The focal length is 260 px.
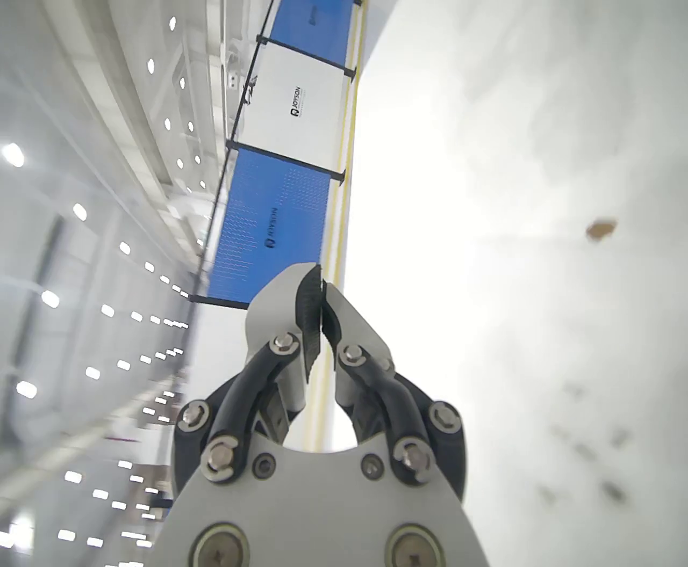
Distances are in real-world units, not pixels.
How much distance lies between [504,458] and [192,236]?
5.254 metres

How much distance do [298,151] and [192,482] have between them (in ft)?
9.421

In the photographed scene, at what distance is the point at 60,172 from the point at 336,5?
3.894 metres

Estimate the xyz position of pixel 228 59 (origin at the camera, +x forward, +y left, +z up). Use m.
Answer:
(4.543, 1.808, 4.244)

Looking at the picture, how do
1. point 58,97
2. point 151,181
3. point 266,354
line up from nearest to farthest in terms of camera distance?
point 266,354 < point 58,97 < point 151,181

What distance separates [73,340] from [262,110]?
3.349 metres

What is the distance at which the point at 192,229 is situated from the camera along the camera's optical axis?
4631 mm

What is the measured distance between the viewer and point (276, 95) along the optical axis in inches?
101.13

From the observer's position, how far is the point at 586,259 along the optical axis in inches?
5.06

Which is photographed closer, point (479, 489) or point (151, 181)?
point (479, 489)

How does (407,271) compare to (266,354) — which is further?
(407,271)

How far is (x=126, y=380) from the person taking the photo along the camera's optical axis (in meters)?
3.458

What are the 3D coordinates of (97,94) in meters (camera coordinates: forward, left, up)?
(2.930, 2.877, 2.423)

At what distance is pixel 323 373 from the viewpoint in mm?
2115

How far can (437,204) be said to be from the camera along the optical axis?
0.840 feet

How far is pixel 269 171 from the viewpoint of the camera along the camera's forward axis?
7.883ft

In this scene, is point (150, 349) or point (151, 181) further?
point (151, 181)

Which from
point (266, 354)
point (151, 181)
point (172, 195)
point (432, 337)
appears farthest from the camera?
point (172, 195)

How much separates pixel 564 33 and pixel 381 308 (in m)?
0.280

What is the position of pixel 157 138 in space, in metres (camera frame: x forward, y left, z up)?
(3.943, 2.692, 2.372)

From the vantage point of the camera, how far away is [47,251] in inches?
99.69

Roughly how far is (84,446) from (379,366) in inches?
167.30

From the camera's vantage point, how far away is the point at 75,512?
8.174 ft
